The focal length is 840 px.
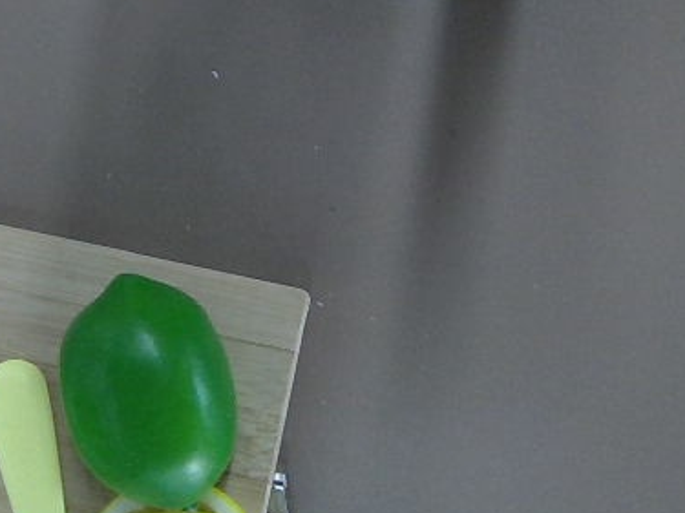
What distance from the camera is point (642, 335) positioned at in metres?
0.31

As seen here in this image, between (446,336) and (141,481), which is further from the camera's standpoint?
(446,336)

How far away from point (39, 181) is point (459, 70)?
0.16 metres

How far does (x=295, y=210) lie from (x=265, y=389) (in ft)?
0.21

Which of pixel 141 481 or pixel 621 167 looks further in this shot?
pixel 621 167

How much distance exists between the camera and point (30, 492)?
0.935 ft

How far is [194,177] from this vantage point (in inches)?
12.10

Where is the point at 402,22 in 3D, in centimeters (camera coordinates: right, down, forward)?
(2.2, -8.7, 30.9)

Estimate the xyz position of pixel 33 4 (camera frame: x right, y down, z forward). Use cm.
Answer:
(-11.5, -9.4, 30.4)

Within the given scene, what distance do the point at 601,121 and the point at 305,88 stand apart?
0.11 metres

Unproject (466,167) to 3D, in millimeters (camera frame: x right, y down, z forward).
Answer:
(45, -33, 310)

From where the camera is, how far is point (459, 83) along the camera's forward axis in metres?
0.31

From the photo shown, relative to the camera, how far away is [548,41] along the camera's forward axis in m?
0.31

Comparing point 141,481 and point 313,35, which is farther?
point 313,35

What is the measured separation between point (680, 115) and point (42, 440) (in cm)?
25.3

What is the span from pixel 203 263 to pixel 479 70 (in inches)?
4.88

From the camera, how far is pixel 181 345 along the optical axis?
253 millimetres

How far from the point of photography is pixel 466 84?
31.0 cm

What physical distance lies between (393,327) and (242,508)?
0.267ft

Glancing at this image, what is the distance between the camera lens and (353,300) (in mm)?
310

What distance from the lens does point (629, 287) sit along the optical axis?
31.3 cm
